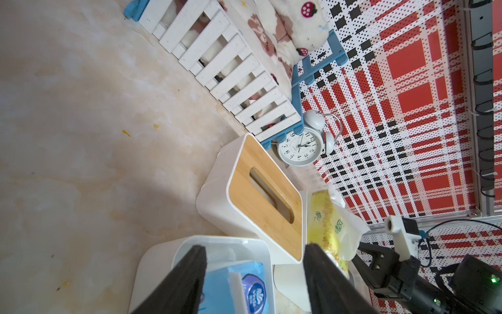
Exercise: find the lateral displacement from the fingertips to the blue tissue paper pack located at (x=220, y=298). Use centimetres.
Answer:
Left: 2.6 cm
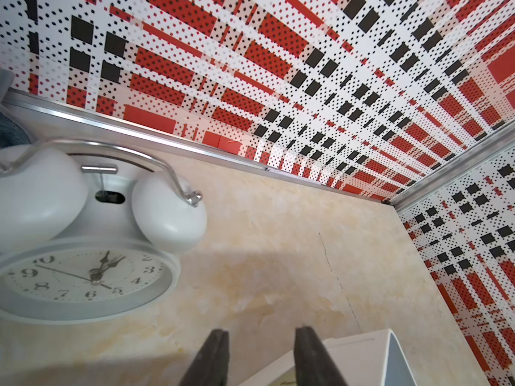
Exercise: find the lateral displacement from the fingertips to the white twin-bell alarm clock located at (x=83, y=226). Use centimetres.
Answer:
Left: 8.8 cm
